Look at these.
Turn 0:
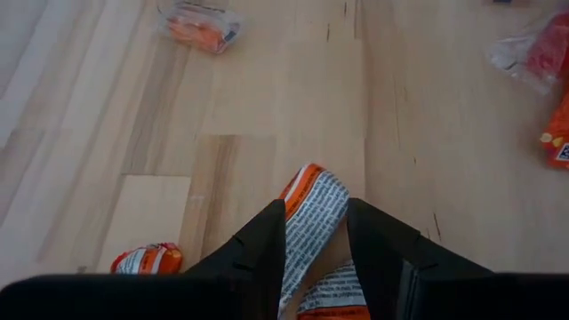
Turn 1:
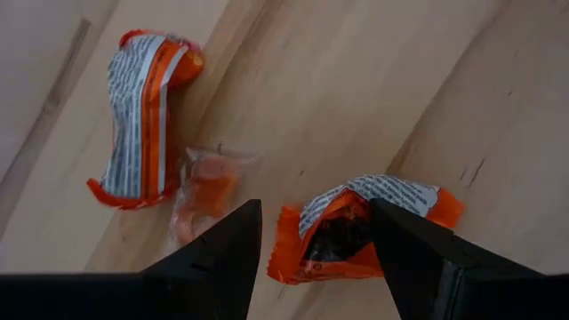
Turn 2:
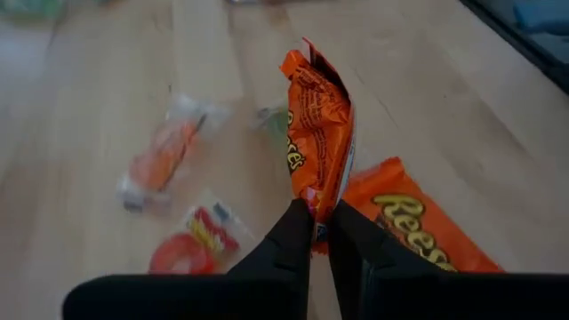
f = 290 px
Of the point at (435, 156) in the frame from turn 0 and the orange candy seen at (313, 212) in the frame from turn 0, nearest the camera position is the orange candy seen at (313, 212) in the frame from turn 0.
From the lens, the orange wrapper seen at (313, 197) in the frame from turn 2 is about 10 cm away.
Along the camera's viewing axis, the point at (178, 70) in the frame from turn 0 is 19 cm out.
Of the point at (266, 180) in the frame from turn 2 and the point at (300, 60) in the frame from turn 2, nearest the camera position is the point at (300, 60) in the frame from turn 2.
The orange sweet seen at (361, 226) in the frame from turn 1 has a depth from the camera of 10 cm.
